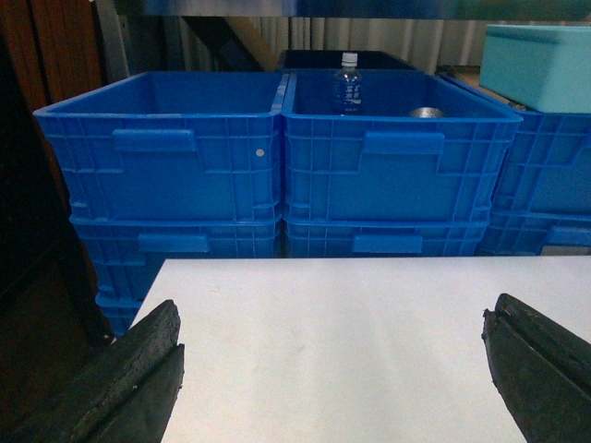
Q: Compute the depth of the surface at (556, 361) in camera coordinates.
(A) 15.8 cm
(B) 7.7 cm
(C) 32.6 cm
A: (B) 7.7 cm
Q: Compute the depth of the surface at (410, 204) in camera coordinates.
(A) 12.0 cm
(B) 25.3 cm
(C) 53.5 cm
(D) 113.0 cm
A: (C) 53.5 cm
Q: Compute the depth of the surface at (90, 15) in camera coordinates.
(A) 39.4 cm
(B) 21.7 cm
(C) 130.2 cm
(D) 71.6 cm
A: (D) 71.6 cm
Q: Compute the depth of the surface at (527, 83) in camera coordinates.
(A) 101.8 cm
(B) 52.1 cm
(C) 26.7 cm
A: (B) 52.1 cm
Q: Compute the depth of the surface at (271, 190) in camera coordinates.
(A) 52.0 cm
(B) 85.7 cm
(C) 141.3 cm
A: (A) 52.0 cm
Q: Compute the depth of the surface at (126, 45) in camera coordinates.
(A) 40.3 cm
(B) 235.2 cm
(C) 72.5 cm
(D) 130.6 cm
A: (C) 72.5 cm
